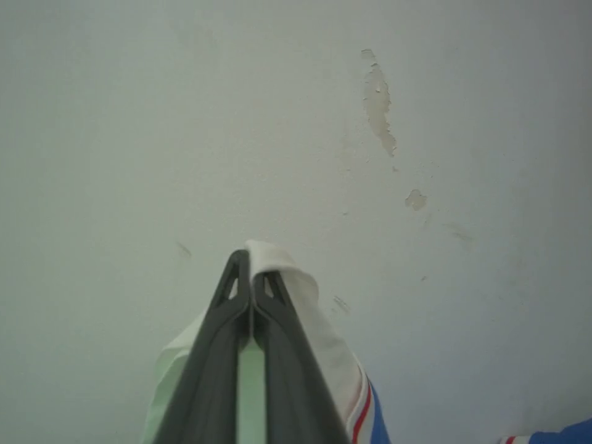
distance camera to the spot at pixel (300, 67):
270 millimeters
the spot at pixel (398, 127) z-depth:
279 millimeters
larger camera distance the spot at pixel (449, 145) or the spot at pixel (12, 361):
the spot at pixel (449, 145)
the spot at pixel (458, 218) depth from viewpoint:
297 millimeters
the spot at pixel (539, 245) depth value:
315 millimeters
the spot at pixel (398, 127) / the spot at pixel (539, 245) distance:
183 millimeters
